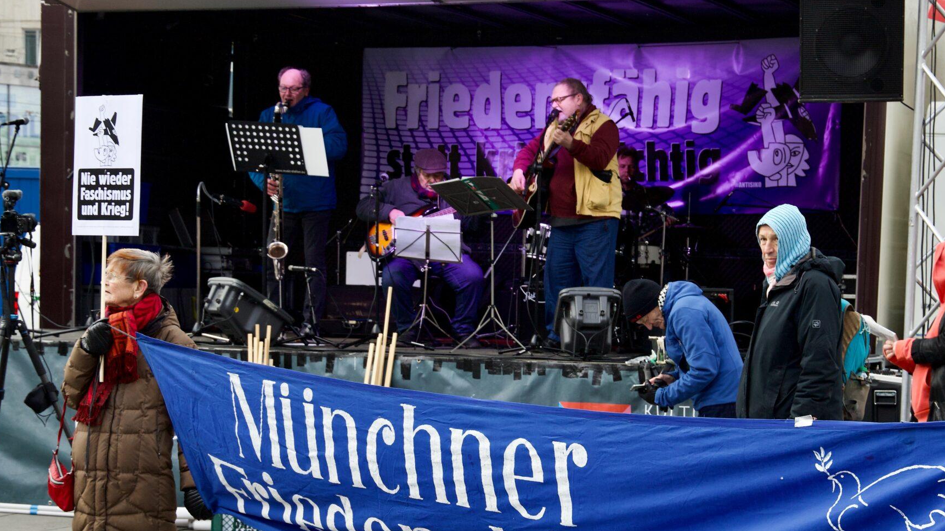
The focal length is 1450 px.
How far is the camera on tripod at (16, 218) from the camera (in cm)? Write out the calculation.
Endpoints: (17, 189), (18, 236)
Real size ≈ 25.3 cm
Size in the image = √((18 - 17)² + (236 - 189)²) = 47 px
Depth = focal length · real size / size in the image = 1450 · 25.3 / 47 = 780.5 cm
